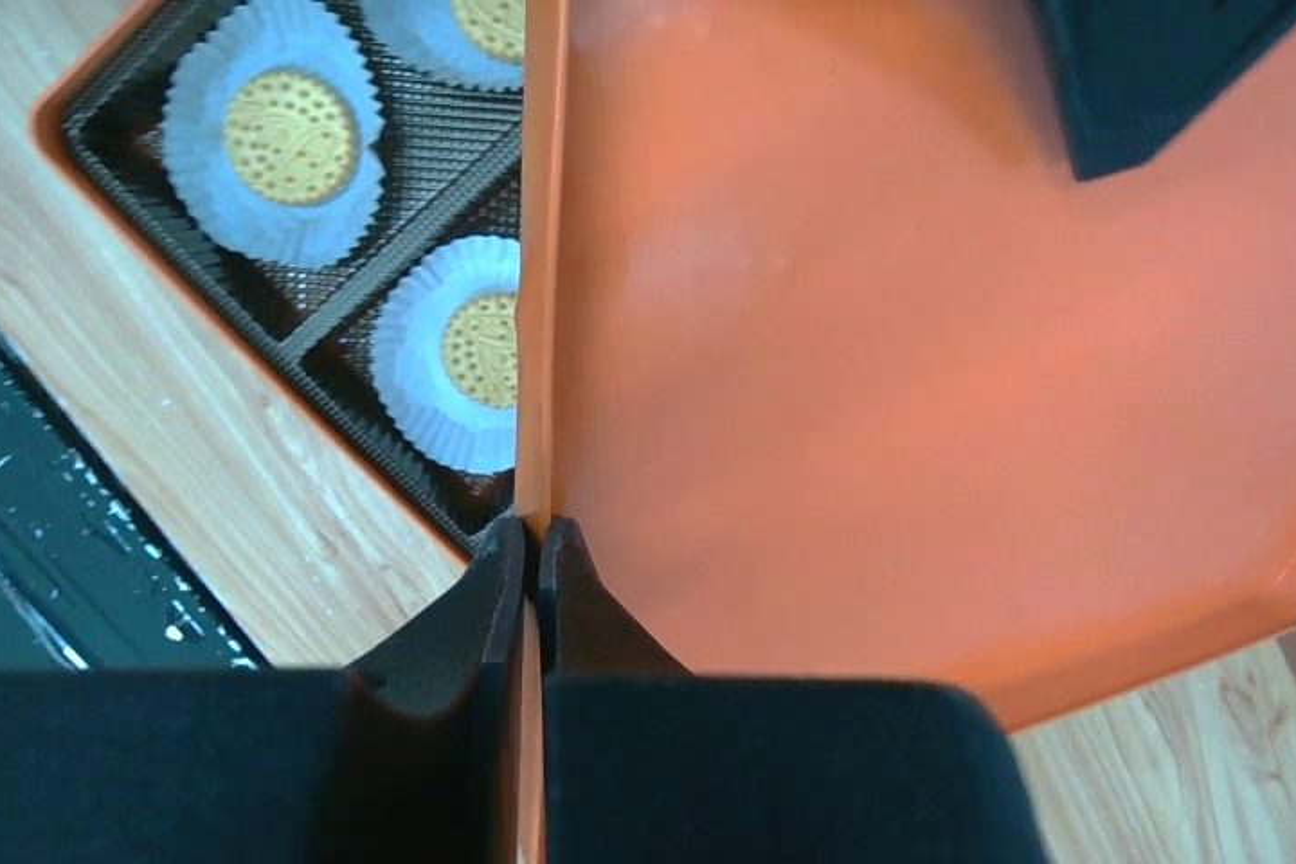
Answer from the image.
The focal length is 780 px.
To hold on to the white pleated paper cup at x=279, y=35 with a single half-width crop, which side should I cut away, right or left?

right

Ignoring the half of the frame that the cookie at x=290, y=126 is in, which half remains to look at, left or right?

right

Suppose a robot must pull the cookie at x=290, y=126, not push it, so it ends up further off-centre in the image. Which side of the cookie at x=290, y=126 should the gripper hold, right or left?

left

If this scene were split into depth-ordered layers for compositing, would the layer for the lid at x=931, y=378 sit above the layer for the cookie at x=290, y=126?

yes

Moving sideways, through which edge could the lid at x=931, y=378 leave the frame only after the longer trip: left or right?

left

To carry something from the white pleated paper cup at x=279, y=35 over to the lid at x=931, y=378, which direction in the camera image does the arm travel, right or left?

right

